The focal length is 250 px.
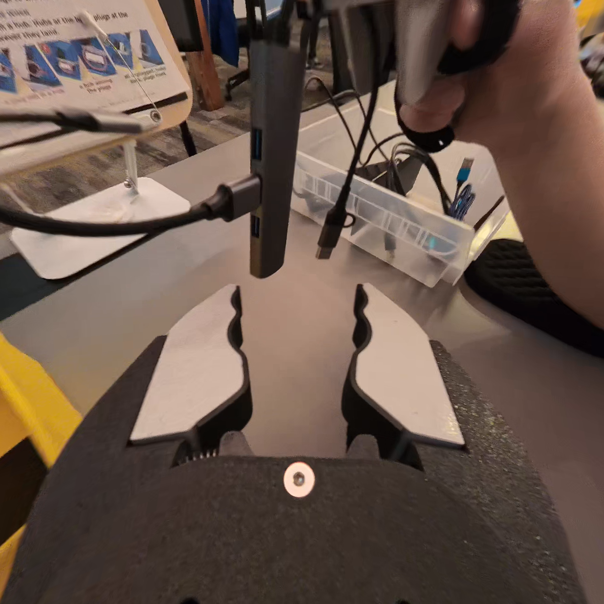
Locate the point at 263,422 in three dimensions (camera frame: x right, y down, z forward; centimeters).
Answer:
(-3.5, 11.1, 23.3)

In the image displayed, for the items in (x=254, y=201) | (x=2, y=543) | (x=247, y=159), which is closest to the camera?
(x=254, y=201)

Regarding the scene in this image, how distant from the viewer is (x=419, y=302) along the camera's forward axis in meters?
0.32

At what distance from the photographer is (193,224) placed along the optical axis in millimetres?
402

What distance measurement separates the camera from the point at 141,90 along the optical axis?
29.6cm

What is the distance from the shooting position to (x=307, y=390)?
0.824ft

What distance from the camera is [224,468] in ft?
0.17

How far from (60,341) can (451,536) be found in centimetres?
37.5

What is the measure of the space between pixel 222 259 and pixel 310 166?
0.17m

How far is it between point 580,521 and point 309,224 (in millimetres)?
415

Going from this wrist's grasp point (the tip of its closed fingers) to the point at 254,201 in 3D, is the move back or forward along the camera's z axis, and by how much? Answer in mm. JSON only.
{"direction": "back", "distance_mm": 20}

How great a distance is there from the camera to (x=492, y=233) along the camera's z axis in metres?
0.32

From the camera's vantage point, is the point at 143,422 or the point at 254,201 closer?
the point at 143,422

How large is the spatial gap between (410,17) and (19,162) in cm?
33.9

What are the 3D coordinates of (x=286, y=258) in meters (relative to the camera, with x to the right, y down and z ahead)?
(-0.022, -0.062, 0.361)

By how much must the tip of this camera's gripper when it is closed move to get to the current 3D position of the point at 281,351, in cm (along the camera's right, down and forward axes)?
(-2.1, 6.3, 13.1)

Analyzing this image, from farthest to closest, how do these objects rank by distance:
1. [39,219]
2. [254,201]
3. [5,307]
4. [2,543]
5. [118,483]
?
1. [5,307]
2. [2,543]
3. [254,201]
4. [39,219]
5. [118,483]

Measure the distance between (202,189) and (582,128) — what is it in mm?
482

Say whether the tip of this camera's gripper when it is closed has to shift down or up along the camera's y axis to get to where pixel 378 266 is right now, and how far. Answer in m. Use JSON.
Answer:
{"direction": "up", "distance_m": 0.041}

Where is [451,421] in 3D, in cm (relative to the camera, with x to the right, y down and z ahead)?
(3.8, 3.0, 6.4)

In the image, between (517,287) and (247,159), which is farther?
(247,159)

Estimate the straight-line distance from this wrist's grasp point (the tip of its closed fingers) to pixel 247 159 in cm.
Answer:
49.5

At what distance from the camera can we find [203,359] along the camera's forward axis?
81mm

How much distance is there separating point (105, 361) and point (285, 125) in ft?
0.95

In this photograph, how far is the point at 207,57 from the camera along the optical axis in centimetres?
230.6

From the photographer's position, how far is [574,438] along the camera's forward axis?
22.8cm

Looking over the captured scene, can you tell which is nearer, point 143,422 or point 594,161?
point 143,422
